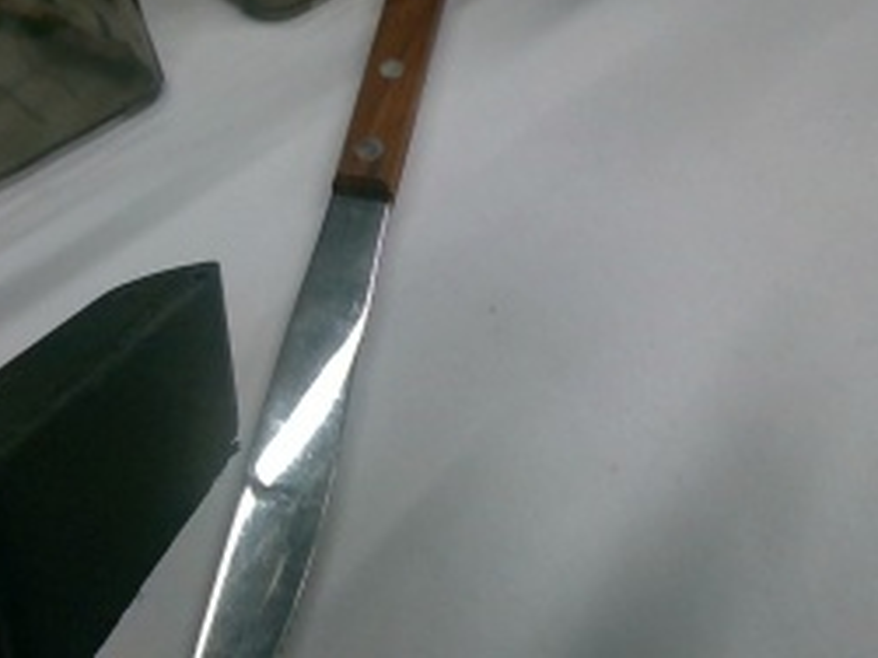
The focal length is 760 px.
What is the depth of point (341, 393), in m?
0.139
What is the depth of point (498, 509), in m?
0.131
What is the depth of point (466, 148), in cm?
18.4
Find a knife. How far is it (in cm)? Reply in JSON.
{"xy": [330, 327], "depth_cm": 14.6}
